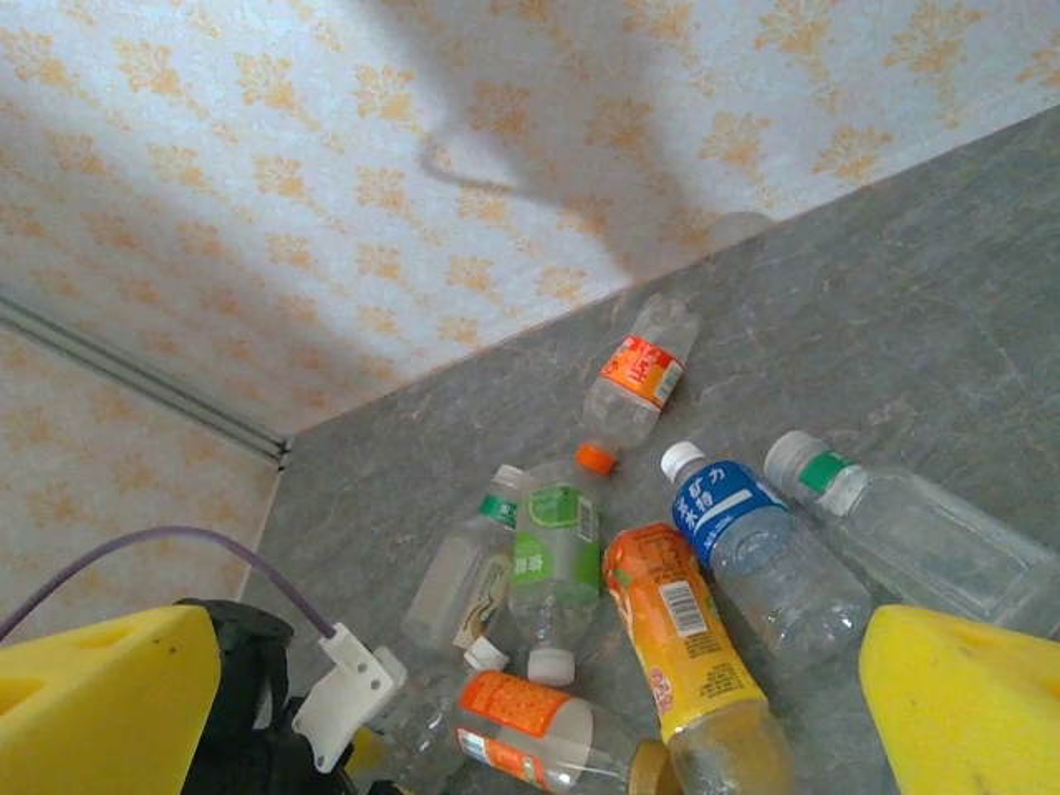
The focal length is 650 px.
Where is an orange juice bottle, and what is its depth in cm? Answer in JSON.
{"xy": [726, 744], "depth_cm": 34.4}
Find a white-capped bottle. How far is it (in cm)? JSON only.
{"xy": [929, 545], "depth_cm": 34.3}
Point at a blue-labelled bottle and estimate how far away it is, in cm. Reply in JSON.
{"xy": [792, 592], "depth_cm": 36.0}
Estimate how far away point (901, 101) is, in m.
0.48
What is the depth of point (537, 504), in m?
0.50
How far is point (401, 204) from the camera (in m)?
0.60
